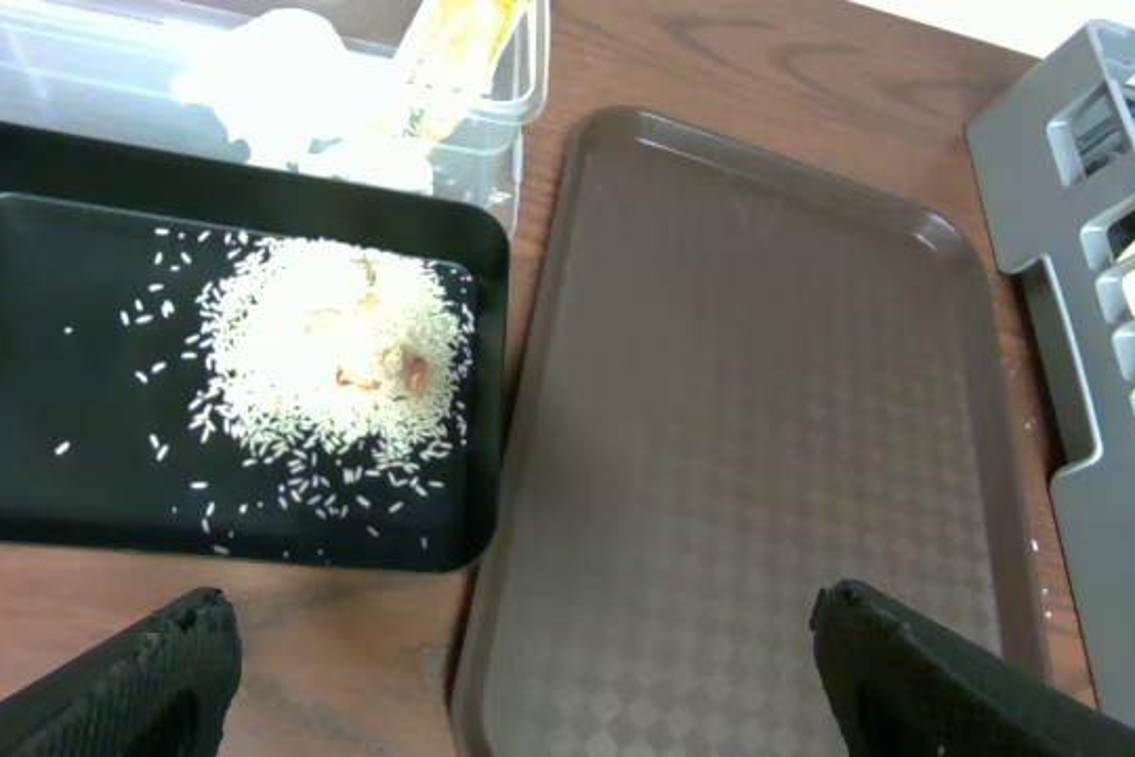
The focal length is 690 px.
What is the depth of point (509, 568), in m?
0.315
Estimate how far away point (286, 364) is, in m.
0.328
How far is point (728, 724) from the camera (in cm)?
31.0
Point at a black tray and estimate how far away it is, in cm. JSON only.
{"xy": [1, 251], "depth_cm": 32.1}
